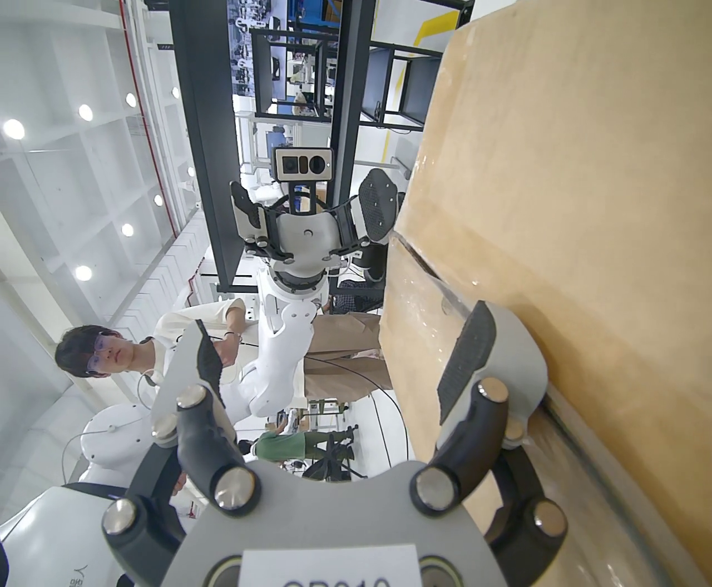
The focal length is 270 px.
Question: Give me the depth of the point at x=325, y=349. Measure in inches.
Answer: 35.6 inches

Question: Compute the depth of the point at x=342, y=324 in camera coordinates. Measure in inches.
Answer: 36.7 inches

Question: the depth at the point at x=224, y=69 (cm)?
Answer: 63.4 centimeters

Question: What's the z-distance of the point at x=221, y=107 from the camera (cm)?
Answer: 62.2 centimeters

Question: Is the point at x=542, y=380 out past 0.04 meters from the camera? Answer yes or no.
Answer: yes

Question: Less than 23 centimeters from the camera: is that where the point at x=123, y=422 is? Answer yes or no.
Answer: no

